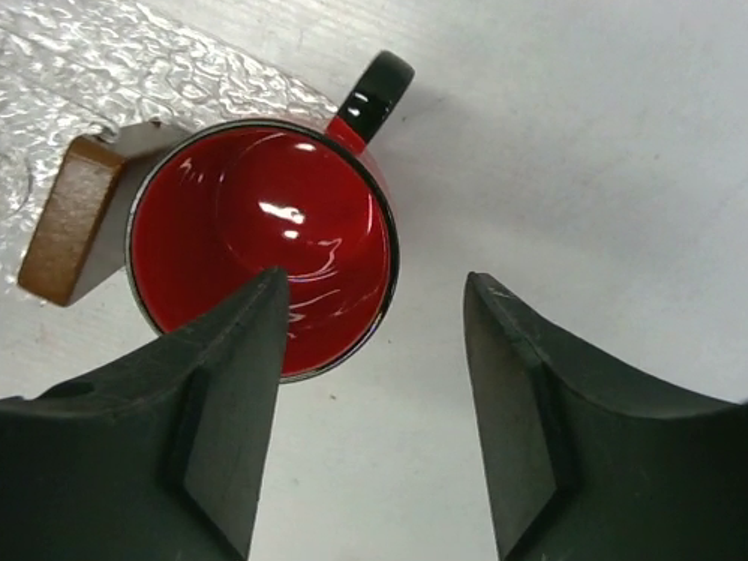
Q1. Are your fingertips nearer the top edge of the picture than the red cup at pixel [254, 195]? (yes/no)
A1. No

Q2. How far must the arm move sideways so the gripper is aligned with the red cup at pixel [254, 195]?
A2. 6 cm to the left

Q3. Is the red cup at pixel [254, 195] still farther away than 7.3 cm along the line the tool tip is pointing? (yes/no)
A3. Yes

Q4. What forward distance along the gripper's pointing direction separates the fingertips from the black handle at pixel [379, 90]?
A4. 7 cm

